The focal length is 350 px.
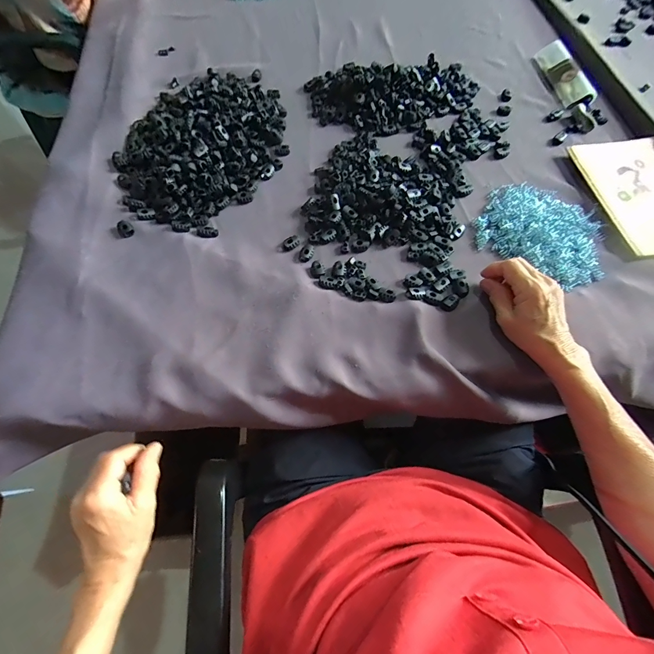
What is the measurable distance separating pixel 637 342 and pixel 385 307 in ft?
0.976

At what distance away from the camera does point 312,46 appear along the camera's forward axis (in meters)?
0.675

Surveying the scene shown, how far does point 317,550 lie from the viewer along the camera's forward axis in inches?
12.25

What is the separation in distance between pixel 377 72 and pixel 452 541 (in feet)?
2.115

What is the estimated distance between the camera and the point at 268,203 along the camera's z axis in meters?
0.491

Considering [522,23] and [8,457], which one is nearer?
[8,457]

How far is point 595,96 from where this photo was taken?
0.592 meters

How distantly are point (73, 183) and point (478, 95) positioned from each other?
659 millimetres

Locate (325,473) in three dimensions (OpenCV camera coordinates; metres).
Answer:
(-0.002, 0.171, 0.410)

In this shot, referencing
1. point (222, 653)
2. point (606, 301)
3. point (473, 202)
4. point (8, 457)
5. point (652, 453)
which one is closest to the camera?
point (222, 653)

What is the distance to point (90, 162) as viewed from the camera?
49.9 cm

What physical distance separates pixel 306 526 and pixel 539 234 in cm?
44.5

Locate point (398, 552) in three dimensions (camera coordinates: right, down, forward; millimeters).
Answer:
(58, 182, 282)

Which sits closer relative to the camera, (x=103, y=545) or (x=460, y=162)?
(x=103, y=545)

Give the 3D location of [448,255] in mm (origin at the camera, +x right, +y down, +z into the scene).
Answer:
(156, -92, 450)

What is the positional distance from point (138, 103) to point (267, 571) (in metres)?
0.692

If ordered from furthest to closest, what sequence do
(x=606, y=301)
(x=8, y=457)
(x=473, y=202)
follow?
(x=473, y=202), (x=606, y=301), (x=8, y=457)

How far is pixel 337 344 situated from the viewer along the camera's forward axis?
394 mm

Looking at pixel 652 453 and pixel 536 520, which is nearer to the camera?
pixel 652 453

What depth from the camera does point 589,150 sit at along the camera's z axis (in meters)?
0.550

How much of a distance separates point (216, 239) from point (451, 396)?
35.2 cm

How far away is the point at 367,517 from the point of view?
317 millimetres

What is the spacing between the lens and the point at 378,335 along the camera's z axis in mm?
396
